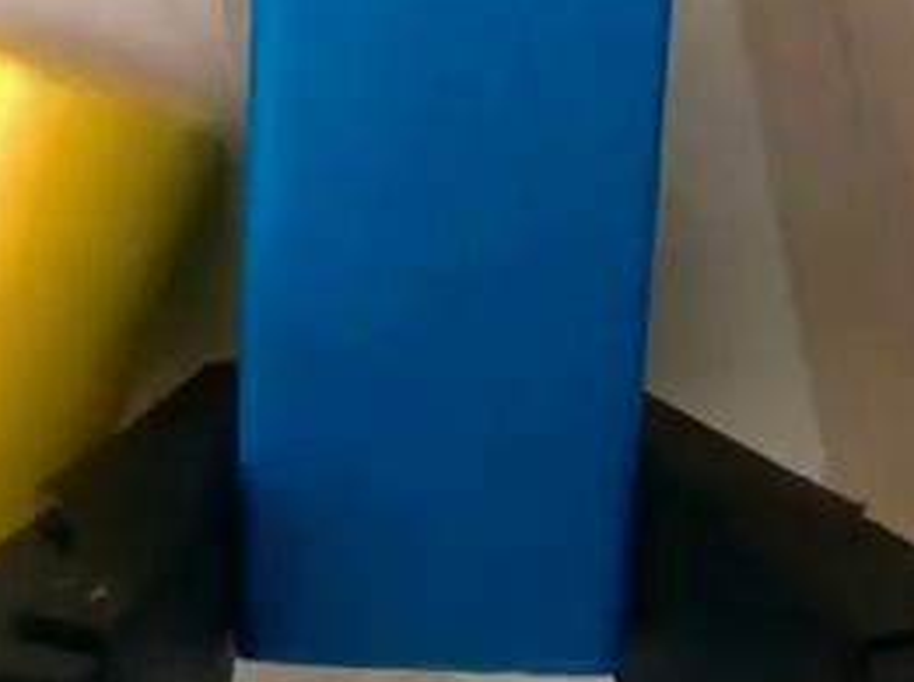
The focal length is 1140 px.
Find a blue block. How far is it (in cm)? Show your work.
Location: (453, 243)
Edge pixels: (242, 251), (651, 270)
Size in pixels = sqrt((651 - 242)^2 + (270 - 251)^2) = 409 px
True size: about 2.9 cm
Distance from the camera = focal length * true size / size in pixels = 1140 * 2.9 / 409 = 8.1 cm
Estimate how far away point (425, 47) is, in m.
0.08
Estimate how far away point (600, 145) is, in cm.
8.0
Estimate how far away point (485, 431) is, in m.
0.08
